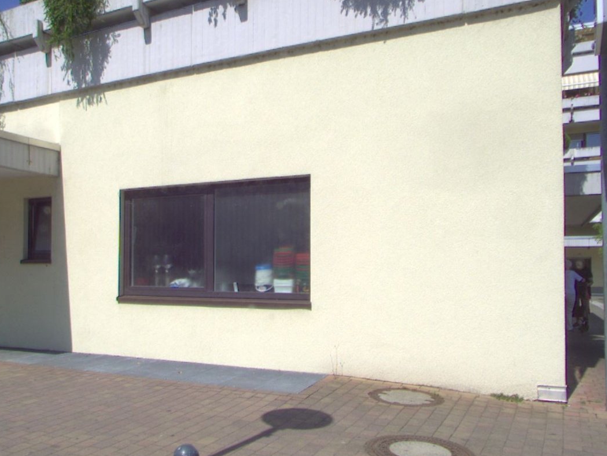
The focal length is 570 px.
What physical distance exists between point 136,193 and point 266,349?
2.92 meters

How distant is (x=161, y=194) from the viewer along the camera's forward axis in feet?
25.8

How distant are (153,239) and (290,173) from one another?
414cm

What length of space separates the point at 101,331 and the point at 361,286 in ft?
12.9

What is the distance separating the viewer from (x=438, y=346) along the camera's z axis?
6.34m

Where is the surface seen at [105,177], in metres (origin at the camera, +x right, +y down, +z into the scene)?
(-2.93, -0.73, 8.15)

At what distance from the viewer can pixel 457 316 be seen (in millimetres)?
6290

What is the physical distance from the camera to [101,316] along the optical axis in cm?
803

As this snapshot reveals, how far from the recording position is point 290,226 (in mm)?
7152

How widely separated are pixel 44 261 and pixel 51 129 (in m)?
2.00

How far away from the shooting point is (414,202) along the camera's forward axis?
6.52 m

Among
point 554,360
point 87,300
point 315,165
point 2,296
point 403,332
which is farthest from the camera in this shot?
point 2,296

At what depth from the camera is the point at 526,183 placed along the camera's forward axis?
616 centimetres

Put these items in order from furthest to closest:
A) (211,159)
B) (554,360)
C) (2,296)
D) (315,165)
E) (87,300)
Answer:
(2,296)
(87,300)
(211,159)
(315,165)
(554,360)

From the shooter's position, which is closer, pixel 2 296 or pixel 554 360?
pixel 554 360

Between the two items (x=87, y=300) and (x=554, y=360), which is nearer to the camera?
(x=554, y=360)

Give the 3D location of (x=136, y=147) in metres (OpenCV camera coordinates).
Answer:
(-2.39, -1.10, 7.95)

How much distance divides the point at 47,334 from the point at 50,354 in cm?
61

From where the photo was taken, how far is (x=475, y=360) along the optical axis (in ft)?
20.3

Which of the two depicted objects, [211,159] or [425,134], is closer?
[425,134]

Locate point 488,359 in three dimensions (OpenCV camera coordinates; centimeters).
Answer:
(190, 132, 615)

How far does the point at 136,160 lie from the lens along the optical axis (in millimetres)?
7960

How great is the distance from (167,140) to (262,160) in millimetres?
1508
